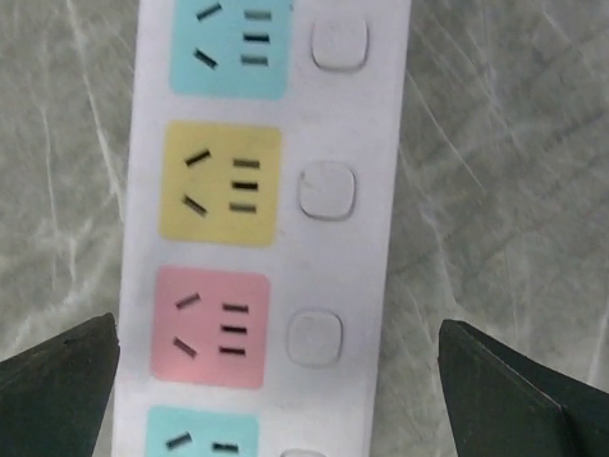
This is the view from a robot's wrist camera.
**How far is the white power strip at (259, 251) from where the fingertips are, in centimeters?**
2.5 cm.

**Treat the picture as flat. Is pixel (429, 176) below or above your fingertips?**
Above.

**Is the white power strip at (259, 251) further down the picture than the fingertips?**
No.

